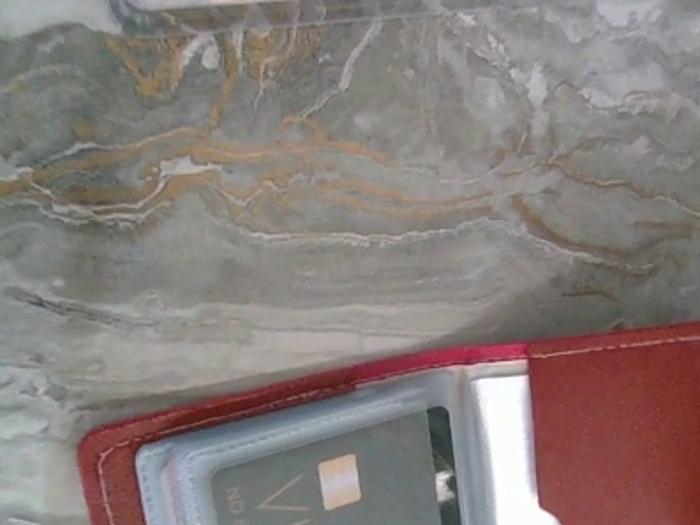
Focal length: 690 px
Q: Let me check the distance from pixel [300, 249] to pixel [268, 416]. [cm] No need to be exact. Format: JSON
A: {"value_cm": 4}
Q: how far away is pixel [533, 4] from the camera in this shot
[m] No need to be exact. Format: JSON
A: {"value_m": 0.17}
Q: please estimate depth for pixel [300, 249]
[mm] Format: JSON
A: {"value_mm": 151}
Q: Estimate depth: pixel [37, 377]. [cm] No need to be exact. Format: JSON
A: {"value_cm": 14}
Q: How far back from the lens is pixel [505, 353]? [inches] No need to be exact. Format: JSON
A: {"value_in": 6}
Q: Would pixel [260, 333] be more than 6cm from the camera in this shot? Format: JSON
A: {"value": true}
